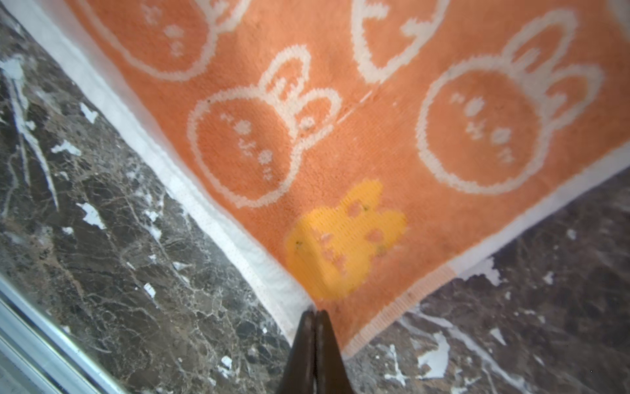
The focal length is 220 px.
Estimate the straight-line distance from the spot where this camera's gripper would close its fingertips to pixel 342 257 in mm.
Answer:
31

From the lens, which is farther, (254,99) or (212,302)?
(212,302)

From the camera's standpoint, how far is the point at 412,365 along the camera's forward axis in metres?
0.12

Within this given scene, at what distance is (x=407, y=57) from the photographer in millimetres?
89

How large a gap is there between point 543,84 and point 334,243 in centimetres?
10.3

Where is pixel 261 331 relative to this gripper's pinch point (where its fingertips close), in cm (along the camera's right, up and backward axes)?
(-3.0, -2.4, -3.7)

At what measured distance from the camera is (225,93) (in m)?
0.10

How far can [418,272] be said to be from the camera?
0.11 m

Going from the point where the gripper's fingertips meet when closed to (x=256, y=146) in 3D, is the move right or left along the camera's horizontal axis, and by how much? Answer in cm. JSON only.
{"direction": "left", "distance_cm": 2.5}

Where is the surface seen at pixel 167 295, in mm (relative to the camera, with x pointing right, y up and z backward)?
(-91, -57, -137)

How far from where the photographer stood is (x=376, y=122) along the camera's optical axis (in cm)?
9.5

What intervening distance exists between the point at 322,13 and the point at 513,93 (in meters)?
0.08

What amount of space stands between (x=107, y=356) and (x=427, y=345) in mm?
212

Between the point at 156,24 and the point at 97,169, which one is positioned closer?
the point at 156,24

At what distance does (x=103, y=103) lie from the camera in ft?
0.35

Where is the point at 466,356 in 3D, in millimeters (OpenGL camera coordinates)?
(80, -78, -115)

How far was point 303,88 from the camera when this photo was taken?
9.6cm

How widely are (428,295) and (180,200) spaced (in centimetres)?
13.4

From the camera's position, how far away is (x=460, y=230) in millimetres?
100

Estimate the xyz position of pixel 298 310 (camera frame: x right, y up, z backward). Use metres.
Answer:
(-0.007, -0.051, -0.106)

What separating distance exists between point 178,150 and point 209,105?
0.082 feet

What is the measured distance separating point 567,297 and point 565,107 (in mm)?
81

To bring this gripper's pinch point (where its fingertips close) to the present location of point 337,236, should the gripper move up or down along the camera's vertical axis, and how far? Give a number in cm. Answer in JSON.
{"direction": "up", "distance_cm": 3.3}

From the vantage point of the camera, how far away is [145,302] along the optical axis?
14.0cm

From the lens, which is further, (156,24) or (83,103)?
(83,103)
